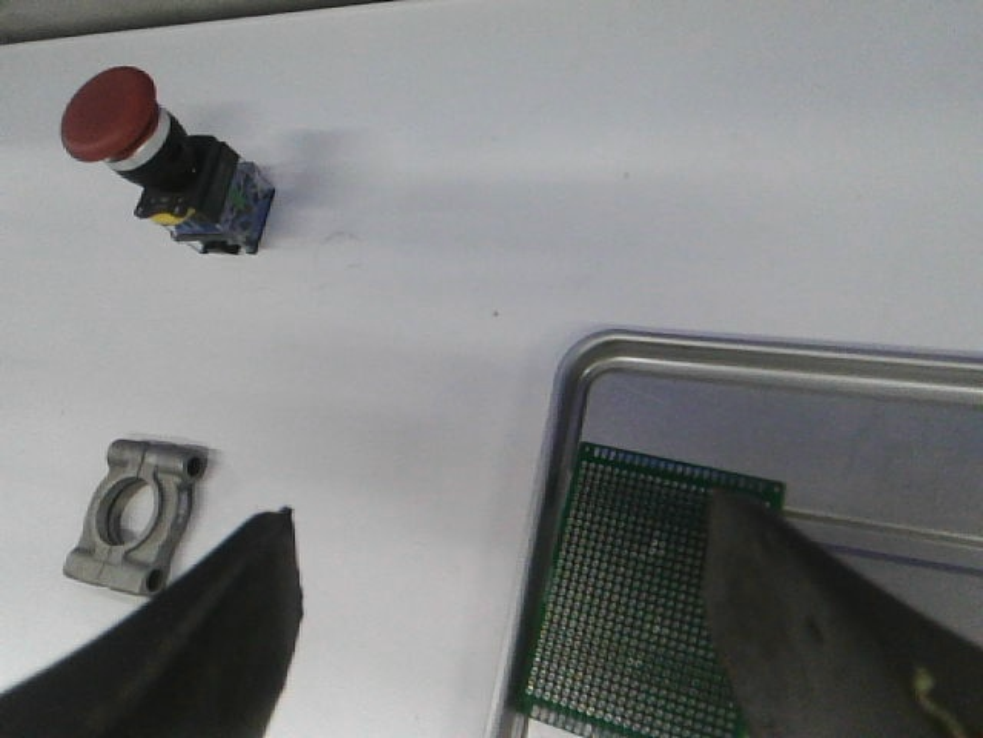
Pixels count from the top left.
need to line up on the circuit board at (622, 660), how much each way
right by 0.035 m, down by 0.085 m

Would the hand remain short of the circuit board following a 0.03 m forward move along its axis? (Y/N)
Y

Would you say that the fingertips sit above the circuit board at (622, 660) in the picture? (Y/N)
Y

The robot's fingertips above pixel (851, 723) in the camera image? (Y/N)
Y

